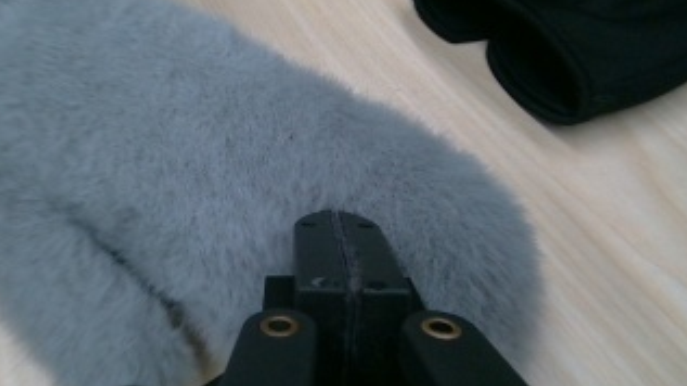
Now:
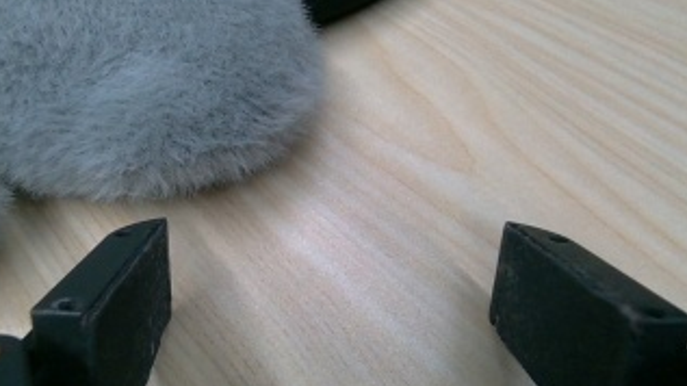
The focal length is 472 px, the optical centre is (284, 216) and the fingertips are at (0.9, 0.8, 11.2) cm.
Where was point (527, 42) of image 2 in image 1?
out of view
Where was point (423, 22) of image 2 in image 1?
out of view
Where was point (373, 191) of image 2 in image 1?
[631, 309]
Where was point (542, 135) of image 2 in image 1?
out of view
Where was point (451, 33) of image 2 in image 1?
out of view
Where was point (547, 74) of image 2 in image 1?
out of view
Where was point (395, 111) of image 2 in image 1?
[653, 226]
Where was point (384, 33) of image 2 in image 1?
[647, 136]
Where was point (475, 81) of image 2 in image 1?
out of view
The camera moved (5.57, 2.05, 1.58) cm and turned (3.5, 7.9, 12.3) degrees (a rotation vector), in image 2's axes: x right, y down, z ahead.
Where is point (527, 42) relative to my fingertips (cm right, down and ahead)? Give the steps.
Same point in image 1: out of view, so can't triangulate
Estimated depth ≈ 14.8 cm
Right of the camera = (x - centre x) · depth / focal length = (527 - 284) · 14.8 / 472 = 7.6 cm
Down from the camera = (y - centre y) · depth / focal length = (42 - 216) · 14.8 / 472 = -5.5 cm
From the fingertips = (right, down, depth) - fingertips = (7.6, -5.5, 14.8) - (0.9, 0.8, 11.2) = (6.7, -6.3, 3.6) cm
Between the fingers? no
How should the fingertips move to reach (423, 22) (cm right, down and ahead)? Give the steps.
Same point in image 1: out of view, so can't triangulate
Estimated depth ≈ 15.3 cm
Right of the camera = (x - centre x) · depth / focal length = (423 - 284) · 15.3 / 472 = 4.5 cm
Down from the camera = (y - centre y) · depth / focal length = (22 - 216) · 15.3 / 472 = -6.3 cm
From the fingertips = (right, down, depth) - fingertips = (4.5, -6.3, 15.3) - (0.9, 0.8, 11.2) = (3.6, -7.1, 4.1) cm
Between the fingers? no
